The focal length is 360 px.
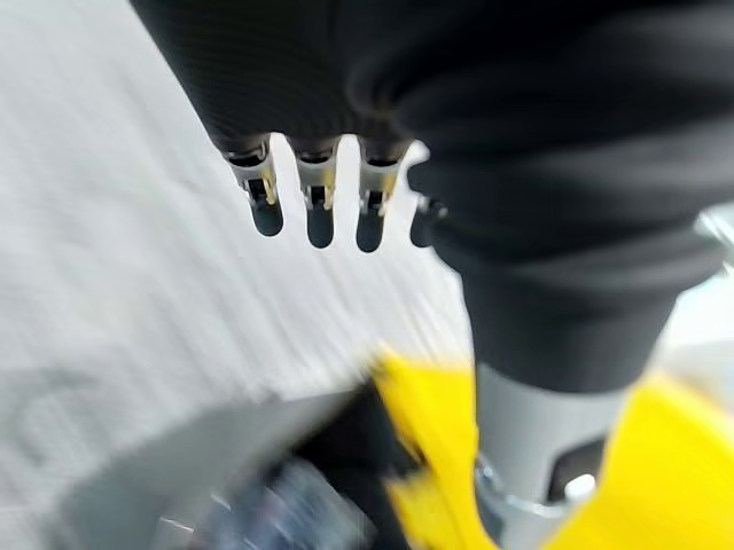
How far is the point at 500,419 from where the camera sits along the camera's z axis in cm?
8.4

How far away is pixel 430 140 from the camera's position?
0.061 meters

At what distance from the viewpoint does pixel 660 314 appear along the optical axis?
0.062 meters

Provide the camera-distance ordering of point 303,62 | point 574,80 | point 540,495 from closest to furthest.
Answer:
1. point 574,80
2. point 303,62
3. point 540,495

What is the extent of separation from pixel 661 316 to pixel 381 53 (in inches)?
2.57

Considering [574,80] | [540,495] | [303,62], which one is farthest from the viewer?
[540,495]

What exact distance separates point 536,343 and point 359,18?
0.208 feet

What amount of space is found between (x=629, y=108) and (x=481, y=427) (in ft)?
0.245

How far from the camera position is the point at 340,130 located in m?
0.084

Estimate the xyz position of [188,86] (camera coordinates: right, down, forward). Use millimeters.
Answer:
(-42, -47, 81)

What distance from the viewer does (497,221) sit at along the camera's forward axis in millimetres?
61

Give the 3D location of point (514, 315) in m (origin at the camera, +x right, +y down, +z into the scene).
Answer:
(0.027, 0.004, 0.070)

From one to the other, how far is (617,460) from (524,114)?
0.322m

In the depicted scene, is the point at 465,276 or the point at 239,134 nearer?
the point at 465,276

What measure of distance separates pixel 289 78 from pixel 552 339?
73 mm

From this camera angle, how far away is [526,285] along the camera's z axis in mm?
64

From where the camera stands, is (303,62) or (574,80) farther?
(303,62)

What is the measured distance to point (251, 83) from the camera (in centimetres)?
7.5

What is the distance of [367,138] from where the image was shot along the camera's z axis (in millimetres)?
90

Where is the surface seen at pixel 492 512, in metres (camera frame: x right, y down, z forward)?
(0.034, 0.062, 0.103)

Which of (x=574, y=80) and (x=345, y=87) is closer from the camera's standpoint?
(x=574, y=80)

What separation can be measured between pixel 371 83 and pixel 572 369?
0.212 ft

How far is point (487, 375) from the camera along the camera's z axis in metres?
0.083
